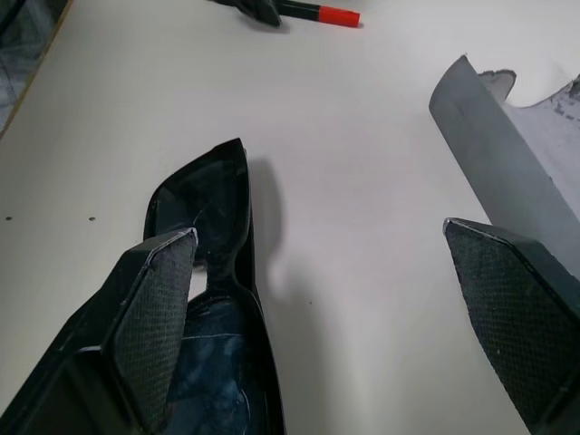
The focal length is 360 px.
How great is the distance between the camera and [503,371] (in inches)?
3.02

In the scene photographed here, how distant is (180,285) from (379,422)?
0.293ft

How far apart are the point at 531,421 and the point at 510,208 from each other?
0.137m

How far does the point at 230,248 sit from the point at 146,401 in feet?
0.238

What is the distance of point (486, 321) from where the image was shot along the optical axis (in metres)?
0.083

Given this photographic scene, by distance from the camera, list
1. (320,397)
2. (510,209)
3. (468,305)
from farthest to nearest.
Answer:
(510,209), (320,397), (468,305)

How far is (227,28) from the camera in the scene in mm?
269

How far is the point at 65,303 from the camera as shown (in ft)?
0.465

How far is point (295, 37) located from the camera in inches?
10.62

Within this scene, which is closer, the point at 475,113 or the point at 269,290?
the point at 269,290

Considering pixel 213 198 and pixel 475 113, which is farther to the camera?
pixel 475 113

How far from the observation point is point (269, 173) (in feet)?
0.621

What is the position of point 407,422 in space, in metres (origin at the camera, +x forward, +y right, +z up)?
(0.125, 0.043, -0.073)

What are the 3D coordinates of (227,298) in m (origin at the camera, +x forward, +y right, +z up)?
(0.125, -0.021, -0.028)

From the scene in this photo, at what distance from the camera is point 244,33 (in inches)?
10.52

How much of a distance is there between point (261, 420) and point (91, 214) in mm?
121

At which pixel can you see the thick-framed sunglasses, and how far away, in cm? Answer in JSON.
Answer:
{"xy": [212, 299], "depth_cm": 12.5}

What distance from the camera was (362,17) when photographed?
29.9 cm
